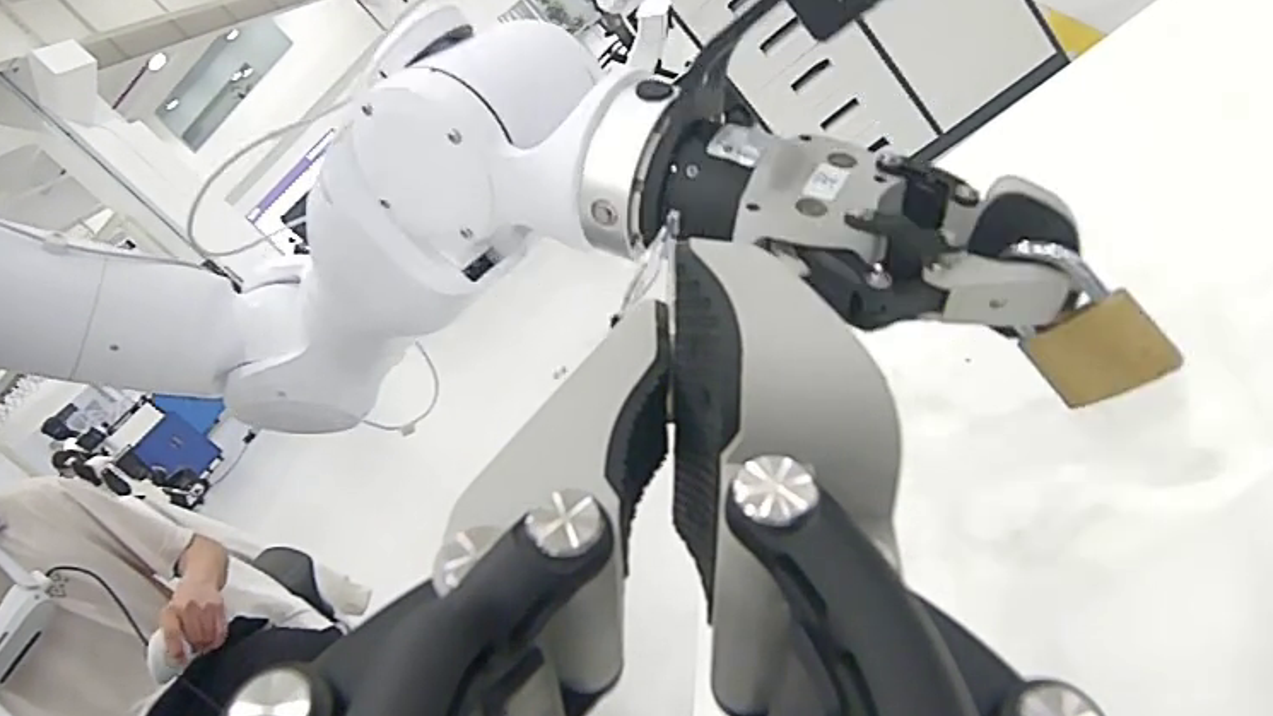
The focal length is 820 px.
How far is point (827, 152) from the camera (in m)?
0.322
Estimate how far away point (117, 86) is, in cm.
572.4
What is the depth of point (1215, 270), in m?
0.354
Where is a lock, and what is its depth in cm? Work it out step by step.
Pixel: (1102, 351)
Endpoints: (1030, 359), (1114, 291)
Span in the image = √((1114 − 1030)² + (359 − 291)²) = 108 px
Real span ≈ 4.2 cm
Depth = focal length × real span ÷ span in the image = 820 × 4.2 ÷ 108 = 31.9 cm
